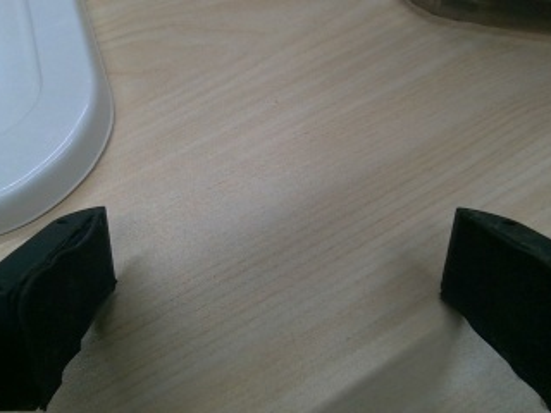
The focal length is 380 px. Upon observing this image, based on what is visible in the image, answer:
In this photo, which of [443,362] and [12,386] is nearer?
[12,386]

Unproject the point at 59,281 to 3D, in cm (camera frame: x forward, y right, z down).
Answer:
(6.4, -3.9, 1.4)

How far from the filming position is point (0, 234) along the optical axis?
0.102 m

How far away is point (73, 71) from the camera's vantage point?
115mm

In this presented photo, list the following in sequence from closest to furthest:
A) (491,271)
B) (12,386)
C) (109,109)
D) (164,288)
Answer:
(12,386) → (491,271) → (164,288) → (109,109)

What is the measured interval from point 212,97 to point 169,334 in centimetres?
8.0

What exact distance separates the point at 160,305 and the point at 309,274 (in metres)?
0.041

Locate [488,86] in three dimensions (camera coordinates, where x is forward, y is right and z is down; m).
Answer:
(0.138, 0.075, -0.043)

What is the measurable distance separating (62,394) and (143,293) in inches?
1.19

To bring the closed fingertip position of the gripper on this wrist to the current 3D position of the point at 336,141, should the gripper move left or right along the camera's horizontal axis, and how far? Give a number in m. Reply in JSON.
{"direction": "right", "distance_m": 0.020}

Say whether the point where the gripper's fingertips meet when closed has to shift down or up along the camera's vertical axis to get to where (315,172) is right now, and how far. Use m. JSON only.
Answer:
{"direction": "up", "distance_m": 0.018}

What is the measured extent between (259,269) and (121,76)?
3.43 inches

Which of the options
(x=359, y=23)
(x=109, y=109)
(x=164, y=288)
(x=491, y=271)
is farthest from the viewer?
(x=359, y=23)

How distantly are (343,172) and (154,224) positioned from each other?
60mm

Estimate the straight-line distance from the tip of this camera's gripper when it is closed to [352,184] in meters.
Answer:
0.027

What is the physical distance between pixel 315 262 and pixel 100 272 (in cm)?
5.6

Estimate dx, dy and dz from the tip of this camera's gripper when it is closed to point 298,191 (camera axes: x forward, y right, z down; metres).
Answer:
(0.001, 0.007, -0.012)

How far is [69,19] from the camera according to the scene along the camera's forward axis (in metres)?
0.126

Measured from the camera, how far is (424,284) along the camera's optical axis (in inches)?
4.13

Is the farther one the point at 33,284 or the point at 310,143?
the point at 310,143

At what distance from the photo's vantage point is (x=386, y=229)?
0.365 feet

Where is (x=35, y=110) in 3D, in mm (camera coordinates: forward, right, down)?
(107, -73, -29)

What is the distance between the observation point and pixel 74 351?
7.0 centimetres

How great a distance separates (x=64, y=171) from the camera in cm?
10.3

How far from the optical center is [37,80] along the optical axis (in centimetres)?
11.4

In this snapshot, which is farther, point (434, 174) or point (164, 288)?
point (434, 174)

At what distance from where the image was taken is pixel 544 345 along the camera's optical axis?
2.69 inches
